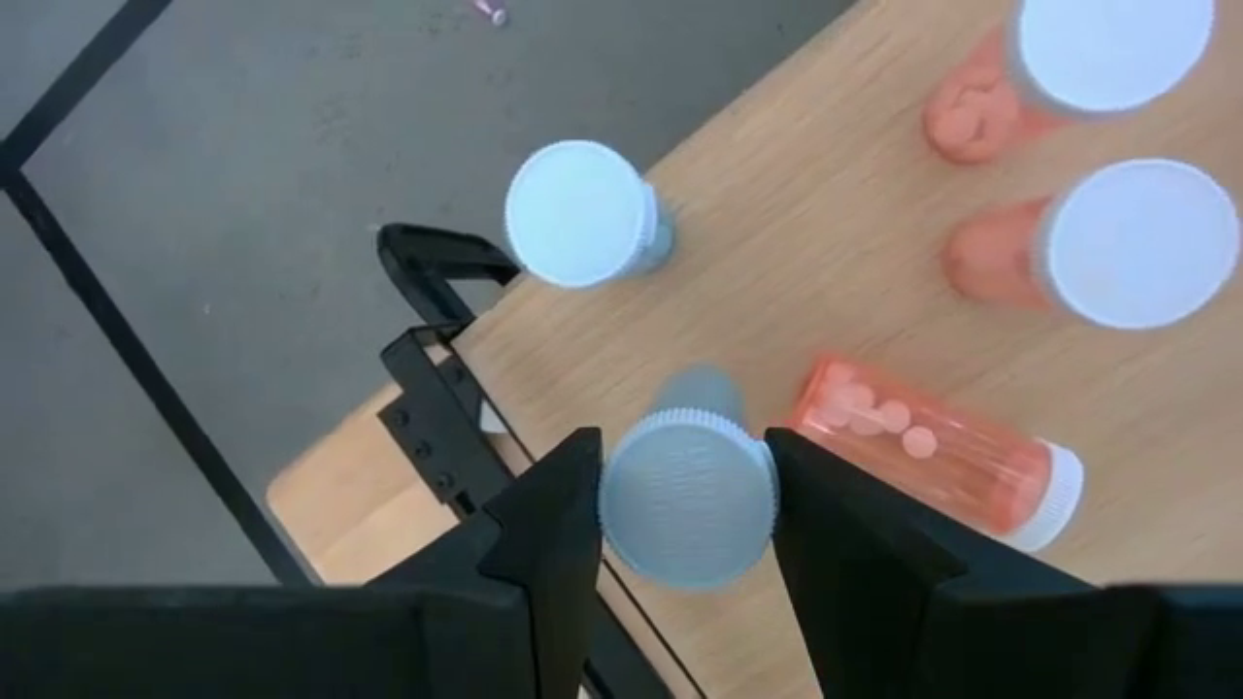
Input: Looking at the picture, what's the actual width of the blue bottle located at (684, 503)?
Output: roughly 26 millimeters
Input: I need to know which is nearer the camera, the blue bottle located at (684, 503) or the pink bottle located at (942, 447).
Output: the blue bottle
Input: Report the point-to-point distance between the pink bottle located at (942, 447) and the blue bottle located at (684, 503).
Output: roughly 95 millimeters
